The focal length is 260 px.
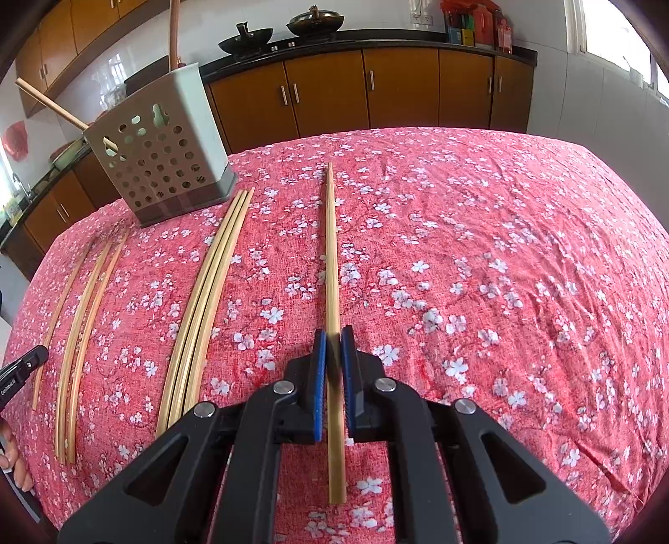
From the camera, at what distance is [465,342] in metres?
0.117

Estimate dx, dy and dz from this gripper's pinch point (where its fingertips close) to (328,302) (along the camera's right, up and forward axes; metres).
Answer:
(-0.004, 0.020, 0.013)

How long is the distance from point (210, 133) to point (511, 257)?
0.900ft

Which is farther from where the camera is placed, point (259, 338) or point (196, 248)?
point (196, 248)

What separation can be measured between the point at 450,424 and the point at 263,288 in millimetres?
129

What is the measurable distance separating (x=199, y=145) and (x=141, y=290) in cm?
13.5

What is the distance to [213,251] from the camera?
0.181 meters

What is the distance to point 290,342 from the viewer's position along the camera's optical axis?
13.2 cm

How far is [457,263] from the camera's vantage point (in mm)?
150

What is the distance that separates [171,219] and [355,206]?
0.649ft

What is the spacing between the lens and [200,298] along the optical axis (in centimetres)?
15.4

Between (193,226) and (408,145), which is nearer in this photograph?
(193,226)

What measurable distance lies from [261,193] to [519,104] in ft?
5.913

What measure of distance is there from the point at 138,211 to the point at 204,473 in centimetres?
28.8

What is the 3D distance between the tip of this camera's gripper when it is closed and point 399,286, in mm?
49

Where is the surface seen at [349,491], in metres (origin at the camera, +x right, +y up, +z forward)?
(0.006, -0.094, 0.081)

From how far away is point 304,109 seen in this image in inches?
43.06

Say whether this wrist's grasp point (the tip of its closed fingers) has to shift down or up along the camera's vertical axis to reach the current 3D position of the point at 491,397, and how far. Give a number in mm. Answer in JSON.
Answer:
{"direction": "down", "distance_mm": 23}

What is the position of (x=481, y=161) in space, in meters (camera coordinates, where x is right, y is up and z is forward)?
(0.165, 0.124, 0.237)

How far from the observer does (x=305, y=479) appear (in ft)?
0.282

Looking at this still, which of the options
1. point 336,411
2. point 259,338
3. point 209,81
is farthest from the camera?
point 209,81

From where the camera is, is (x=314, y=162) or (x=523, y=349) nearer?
(x=523, y=349)

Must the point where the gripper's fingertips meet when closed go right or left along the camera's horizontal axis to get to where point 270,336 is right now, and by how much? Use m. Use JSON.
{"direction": "left", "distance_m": 0.036}

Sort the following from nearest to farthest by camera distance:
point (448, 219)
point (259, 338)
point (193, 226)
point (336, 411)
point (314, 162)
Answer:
point (336, 411)
point (259, 338)
point (448, 219)
point (193, 226)
point (314, 162)

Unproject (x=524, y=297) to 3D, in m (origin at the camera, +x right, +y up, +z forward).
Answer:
(0.116, -0.015, 0.126)

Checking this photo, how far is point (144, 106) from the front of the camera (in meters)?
0.139

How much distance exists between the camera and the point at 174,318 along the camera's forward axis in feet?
0.494
